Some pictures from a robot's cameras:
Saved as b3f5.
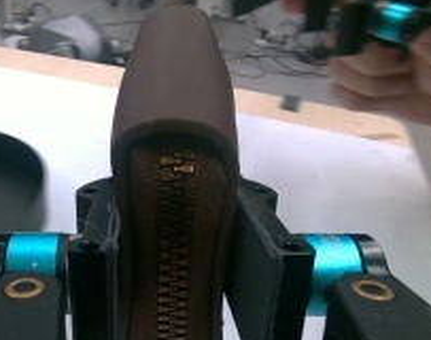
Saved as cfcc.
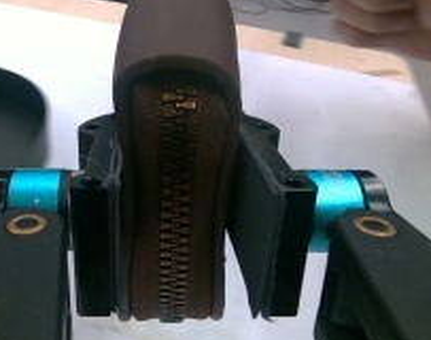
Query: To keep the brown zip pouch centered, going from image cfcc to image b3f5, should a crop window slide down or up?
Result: Down.
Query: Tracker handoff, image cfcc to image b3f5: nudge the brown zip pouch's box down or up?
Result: Down.
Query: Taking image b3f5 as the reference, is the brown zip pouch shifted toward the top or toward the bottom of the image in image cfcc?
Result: Toward the top.
